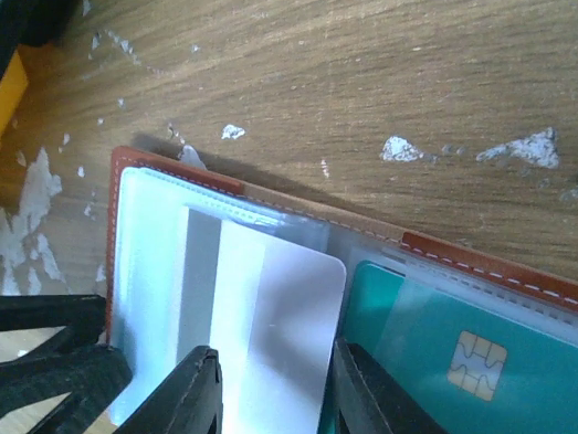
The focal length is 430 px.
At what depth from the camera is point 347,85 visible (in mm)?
99

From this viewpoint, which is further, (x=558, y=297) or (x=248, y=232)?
(x=248, y=232)

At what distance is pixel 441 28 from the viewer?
8.6 centimetres

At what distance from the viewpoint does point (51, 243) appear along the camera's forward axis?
0.194 metres

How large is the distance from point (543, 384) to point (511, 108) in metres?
0.048

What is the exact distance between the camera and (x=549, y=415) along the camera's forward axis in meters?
0.072

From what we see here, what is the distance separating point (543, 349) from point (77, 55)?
0.592 ft

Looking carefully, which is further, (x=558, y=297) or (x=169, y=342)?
(x=169, y=342)

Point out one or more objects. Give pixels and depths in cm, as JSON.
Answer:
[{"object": "open card holder", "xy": [117, 232], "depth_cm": 13.7}, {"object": "whitish card", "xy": [274, 320], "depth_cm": 10.2}, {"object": "teal card", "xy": [539, 420], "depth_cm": 7.3}]

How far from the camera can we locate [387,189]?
95 millimetres

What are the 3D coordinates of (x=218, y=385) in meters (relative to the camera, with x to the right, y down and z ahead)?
(-0.016, 0.039, 0.098)

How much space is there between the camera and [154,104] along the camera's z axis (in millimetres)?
142

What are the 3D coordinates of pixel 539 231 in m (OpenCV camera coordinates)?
(0.045, 0.003, 0.078)

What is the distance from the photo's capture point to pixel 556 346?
7.1 centimetres

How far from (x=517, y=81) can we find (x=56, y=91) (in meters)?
0.176

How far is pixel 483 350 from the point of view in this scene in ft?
0.253

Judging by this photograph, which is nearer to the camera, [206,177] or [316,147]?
[316,147]

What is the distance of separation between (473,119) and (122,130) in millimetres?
119
